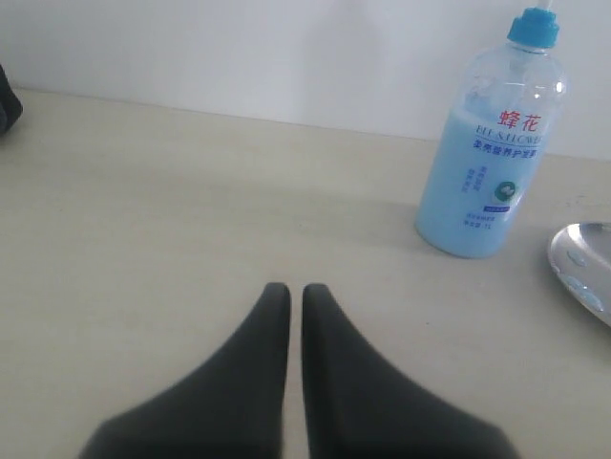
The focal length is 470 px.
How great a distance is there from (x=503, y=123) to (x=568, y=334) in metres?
0.179

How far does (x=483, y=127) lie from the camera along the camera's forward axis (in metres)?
0.392

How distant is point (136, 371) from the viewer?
307mm

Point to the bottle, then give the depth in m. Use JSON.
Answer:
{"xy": [487, 163], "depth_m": 0.403}

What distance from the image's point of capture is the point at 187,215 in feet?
1.511

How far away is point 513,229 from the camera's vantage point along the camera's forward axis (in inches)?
20.33

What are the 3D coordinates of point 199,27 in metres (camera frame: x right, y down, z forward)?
(-0.133, -0.230, 0.601)

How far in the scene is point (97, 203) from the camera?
45.9 cm

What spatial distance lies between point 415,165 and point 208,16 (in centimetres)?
32.5

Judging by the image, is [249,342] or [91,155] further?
[91,155]

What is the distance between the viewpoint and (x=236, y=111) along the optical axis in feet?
2.201

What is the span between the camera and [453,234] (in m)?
0.447

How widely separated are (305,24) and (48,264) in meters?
0.410

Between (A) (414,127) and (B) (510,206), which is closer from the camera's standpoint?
(B) (510,206)

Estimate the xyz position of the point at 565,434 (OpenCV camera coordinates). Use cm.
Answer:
(16.9, 14.6, 30.6)

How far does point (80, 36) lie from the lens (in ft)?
2.005

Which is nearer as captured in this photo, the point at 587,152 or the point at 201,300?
the point at 201,300

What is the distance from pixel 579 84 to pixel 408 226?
35.8cm
